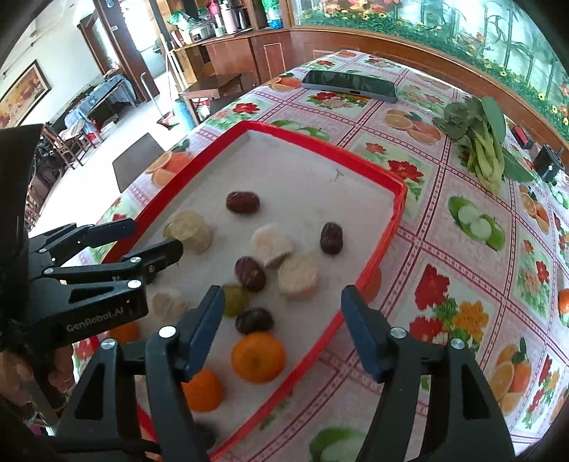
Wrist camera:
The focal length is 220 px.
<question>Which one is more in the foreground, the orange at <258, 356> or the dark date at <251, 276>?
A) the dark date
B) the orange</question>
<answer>B</answer>
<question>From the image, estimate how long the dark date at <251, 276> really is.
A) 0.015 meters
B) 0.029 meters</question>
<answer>B</answer>
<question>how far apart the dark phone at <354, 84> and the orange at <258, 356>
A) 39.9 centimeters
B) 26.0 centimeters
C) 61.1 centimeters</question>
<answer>A</answer>
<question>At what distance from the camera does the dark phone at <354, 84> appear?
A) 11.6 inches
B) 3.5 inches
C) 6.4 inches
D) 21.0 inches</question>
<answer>A</answer>
